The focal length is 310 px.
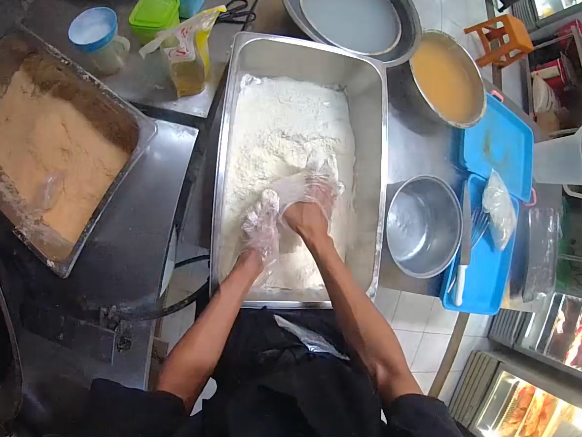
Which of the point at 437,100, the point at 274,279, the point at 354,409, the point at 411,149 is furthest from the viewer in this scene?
the point at 411,149

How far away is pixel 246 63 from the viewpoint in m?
0.660

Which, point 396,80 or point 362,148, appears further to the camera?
point 396,80

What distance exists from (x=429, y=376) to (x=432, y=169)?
1673 mm

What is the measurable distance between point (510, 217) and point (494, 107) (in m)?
0.384

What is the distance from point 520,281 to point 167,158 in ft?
4.139

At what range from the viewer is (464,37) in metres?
1.870

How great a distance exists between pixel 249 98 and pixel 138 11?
0.329 metres

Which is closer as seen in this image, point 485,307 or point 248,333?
point 248,333

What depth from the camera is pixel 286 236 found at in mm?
621

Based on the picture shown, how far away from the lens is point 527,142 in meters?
0.874

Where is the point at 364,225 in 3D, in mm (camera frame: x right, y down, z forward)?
(161, 14, 655)

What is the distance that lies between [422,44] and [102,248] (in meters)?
0.891

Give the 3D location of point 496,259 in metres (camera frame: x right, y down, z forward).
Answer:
(0.724, 0.135, 0.883)

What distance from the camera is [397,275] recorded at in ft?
3.092

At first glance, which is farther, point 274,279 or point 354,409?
point 274,279

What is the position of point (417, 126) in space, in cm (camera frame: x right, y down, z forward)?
(36.4, -26.7, 79.5)

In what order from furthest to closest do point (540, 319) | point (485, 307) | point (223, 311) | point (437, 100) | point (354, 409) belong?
point (540, 319), point (485, 307), point (437, 100), point (223, 311), point (354, 409)

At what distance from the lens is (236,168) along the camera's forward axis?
2.004ft

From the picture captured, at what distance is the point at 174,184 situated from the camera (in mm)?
597

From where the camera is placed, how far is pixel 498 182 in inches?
30.83

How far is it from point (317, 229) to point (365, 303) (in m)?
0.150

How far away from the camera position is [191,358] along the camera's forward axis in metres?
0.388
